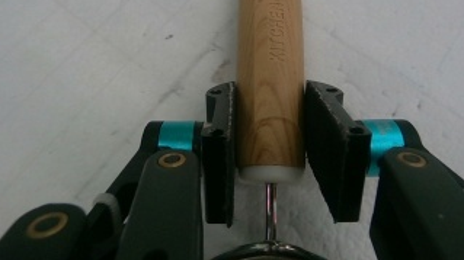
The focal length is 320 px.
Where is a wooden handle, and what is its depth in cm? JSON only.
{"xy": [269, 82], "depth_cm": 9.0}
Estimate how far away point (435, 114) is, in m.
0.11
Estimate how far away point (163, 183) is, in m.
0.06
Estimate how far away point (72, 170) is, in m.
0.10
